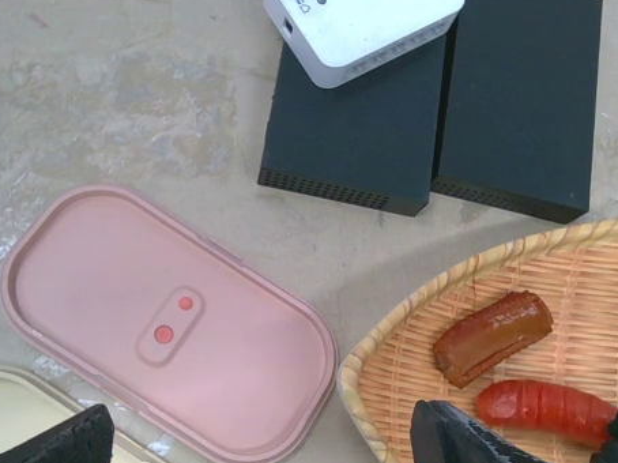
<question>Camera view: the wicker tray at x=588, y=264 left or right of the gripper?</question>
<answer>right</answer>
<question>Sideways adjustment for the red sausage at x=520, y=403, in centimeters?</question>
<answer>right by 12.7 cm</answer>
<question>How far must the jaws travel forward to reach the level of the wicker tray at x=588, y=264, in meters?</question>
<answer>0.174 m</answer>
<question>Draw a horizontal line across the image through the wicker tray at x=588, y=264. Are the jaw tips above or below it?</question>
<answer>below</answer>
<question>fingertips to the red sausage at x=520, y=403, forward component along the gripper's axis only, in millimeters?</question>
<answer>95 mm</answer>
